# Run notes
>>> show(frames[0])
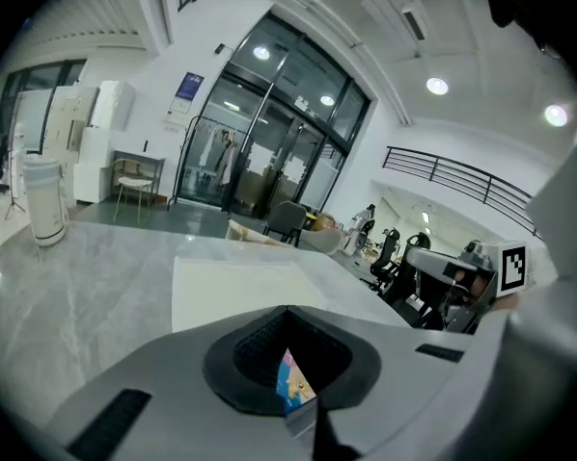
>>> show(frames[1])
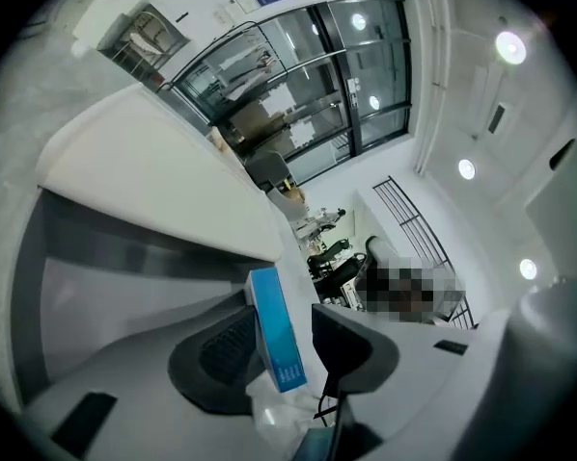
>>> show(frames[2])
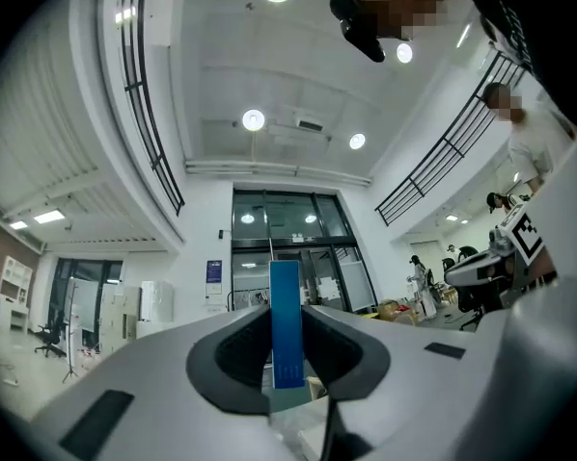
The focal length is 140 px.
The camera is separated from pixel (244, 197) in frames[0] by 2.88 m.
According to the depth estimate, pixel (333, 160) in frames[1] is 3.55 m from the camera.
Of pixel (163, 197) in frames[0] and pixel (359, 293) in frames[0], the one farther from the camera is pixel (163, 197) in frames[0].
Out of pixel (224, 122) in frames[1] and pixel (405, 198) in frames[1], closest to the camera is pixel (224, 122) in frames[1].
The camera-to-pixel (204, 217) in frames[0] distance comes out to 2.17 m.
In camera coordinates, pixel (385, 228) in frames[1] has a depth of 3.70 m.
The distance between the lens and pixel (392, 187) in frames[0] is 3.76 m.
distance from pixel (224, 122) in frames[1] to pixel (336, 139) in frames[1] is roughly 2.46 m
